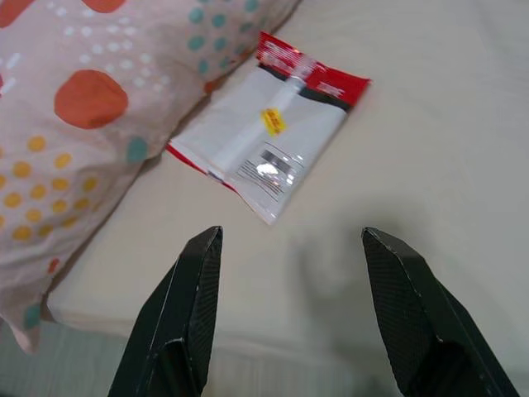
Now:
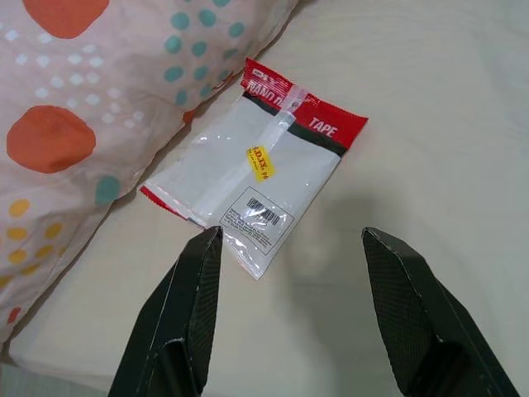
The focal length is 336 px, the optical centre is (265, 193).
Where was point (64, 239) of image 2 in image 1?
[99, 196]
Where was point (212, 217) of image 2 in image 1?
[230, 169]
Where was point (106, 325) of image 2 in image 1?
[135, 270]
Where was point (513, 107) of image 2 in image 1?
[509, 60]
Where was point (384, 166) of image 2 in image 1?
[387, 120]
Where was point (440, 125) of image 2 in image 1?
[440, 81]
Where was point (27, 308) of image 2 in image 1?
[64, 261]
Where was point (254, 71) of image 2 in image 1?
[266, 43]
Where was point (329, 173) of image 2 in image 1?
[336, 129]
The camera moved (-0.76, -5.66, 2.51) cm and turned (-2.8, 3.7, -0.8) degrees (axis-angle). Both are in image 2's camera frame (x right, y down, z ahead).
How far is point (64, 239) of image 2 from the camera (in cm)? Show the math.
Same point in image 1: (99, 196)
Lens distortion: small
Corrected for the turn = (99, 196) rotated by (2.8, -3.7, 0.8) degrees = (71, 177)
Disparity in y = 177 - 239 = -62 px
Pixels from centre = 177 - 193 = -16 px
Depth = (focal length * move down - pixels from centre * move ahead) / disparity = (336 * (-5.66) - (-16) * 2.51) / (-62) = (-1901.76 - (-40.16)) / (-62) = -1861.6 / (-62) = 30.0 cm
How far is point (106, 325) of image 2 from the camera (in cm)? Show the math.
Same point in image 1: (135, 270)
Lens distortion: small
Corrected for the turn = (135, 270) rotated by (2.8, -3.7, 0.8) degrees = (110, 253)
Disparity in y = 253 - 325 = -72 px
Pixels from centre = 253 - 193 = 60 px
Depth = (focal length * move down - pixels from centre * move ahead) / disparity = (336 * (-5.66) - 60 * 2.51) / (-72) = (-1901.76 - 150.6) / (-72) = -2052.36 / (-72) = 28.5 cm
